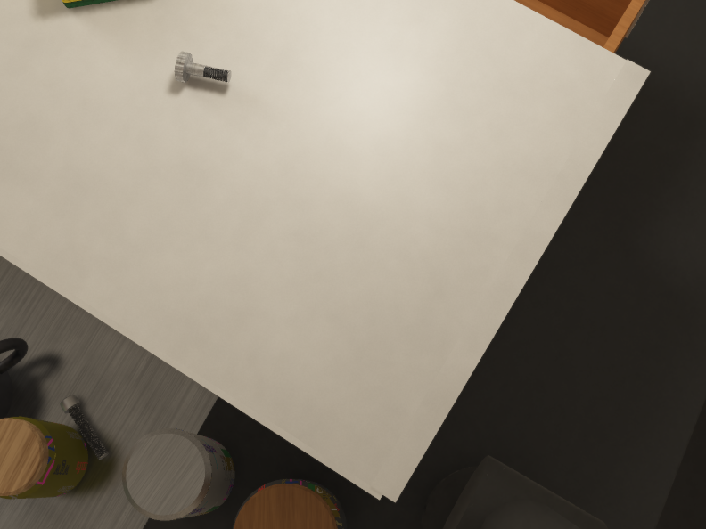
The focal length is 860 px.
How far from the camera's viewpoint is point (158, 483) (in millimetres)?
629

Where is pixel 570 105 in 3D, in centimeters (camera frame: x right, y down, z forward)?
(14.0, -10.2, 55.5)

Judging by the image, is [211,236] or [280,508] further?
[280,508]

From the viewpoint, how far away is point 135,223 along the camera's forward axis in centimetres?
54.1

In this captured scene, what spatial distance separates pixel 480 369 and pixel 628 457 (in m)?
0.146

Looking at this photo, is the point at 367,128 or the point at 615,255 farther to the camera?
the point at 615,255

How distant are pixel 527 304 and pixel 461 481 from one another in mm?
173

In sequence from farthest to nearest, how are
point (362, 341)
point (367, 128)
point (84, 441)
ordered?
1. point (84, 441)
2. point (367, 128)
3. point (362, 341)

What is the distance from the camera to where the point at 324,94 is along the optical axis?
0.560m

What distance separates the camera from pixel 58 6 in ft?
1.901

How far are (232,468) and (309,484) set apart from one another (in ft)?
0.394

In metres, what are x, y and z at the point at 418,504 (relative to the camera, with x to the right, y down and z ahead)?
(0.056, 0.206, 0.740)

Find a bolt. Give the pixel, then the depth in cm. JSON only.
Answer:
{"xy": [83, 425], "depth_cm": 75.0}

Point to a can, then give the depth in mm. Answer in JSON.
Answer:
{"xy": [176, 475], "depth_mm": 630}

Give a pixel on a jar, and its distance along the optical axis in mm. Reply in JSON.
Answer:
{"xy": [37, 458], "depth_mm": 649}

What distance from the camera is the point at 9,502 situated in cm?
74.6

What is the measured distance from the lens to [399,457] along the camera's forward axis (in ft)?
1.648

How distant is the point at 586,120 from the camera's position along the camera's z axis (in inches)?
21.74

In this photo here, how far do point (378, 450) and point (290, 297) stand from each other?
105mm

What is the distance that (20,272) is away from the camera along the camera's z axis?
2.612 ft
